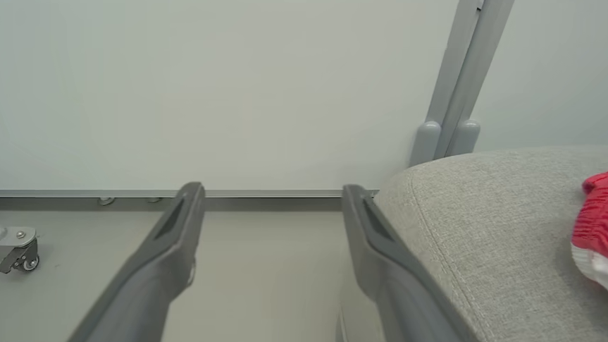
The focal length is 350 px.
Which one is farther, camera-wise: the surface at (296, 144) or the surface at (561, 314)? The surface at (296, 144).
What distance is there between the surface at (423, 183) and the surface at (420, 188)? About 6 mm.
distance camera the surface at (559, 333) About 216 mm.
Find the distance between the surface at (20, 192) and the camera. About 656 mm.
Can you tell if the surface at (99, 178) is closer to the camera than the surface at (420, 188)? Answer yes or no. No.
